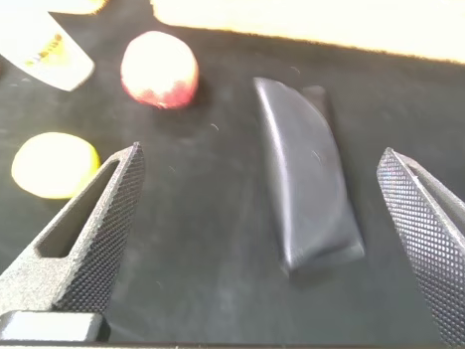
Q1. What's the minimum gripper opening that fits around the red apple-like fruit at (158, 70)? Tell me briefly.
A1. The span of the red apple-like fruit at (158, 70) from edge to edge is 72 mm.

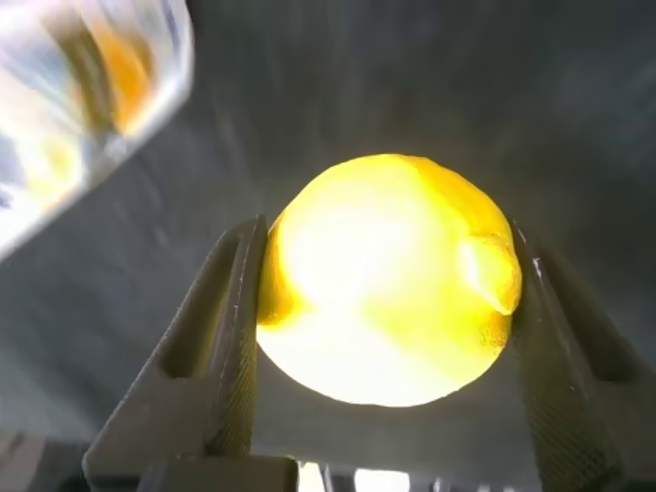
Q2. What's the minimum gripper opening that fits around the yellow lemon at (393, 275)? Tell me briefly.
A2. The span of the yellow lemon at (393, 275) from edge to edge is 63 mm.

